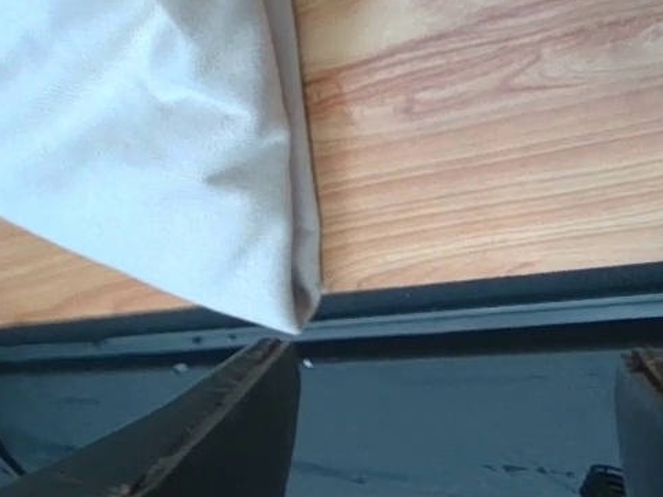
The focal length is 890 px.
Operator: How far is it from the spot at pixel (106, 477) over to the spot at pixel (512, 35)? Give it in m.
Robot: 0.129 m
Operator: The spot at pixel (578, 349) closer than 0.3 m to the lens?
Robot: yes
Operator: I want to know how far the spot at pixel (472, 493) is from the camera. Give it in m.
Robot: 0.307 m
